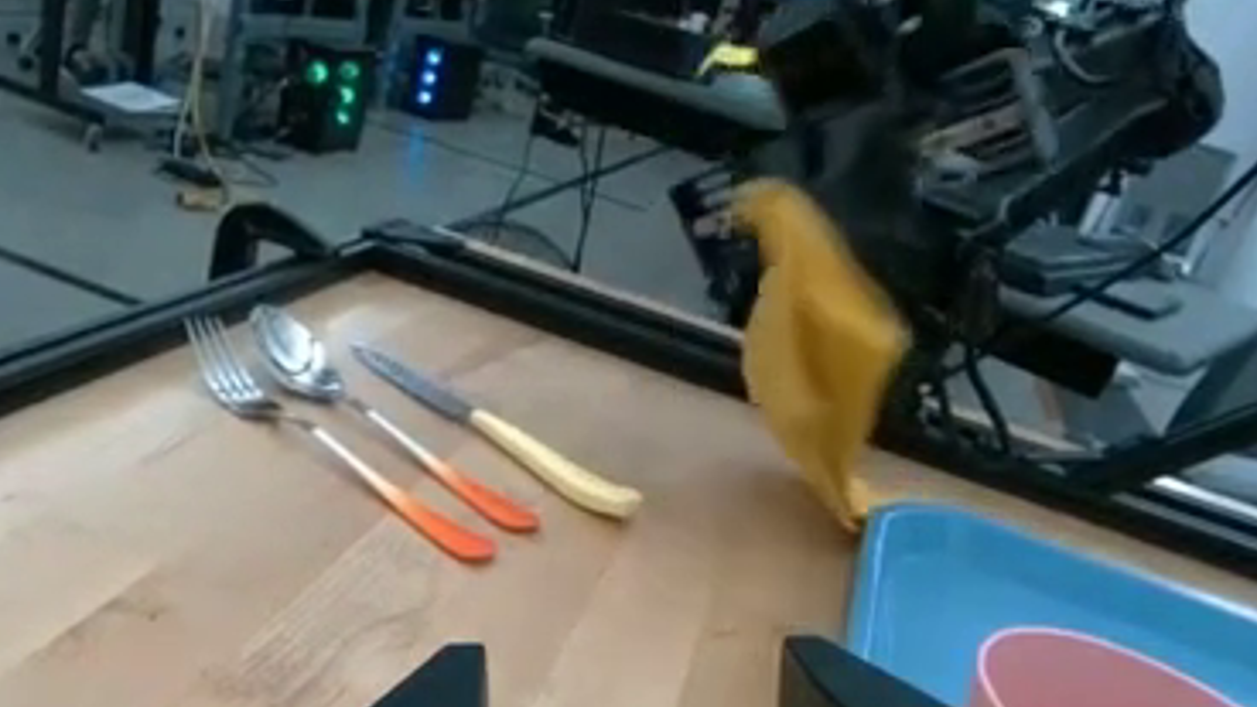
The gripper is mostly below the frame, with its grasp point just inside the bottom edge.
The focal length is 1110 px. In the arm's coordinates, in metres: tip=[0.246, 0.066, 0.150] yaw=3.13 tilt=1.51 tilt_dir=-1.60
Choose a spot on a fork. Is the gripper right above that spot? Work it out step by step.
Fork: pixel (315, 428)
Spot straight below the gripper: below the picture
Gap right in the picture ~ -0.074 m
Gap up in the picture ~ 0.402 m
Picture right, in the arm's axes = (cos(yaw), sin(yaw)) = (cos(3.13), sin(3.13)) = (-1.000, 0.012)
Picture up, in the arm's axes = (-sin(yaw), cos(yaw)) = (-0.012, -1.000)
Move = gap right * picture right + gap up * picture up = -0.074 * (-1.000, 0.012) + 0.402 * (-0.012, -1.000) = (0.069, -0.403) m
Target = tip + move = (0.246, 0.066) + (0.069, -0.403) = (0.315, -0.337) m
Distance to move = sqrt(0.069**2 + (-0.403)**2) = 0.409 m
Lined up (within 0.02 m)? 0.409 >= 0.02, so no
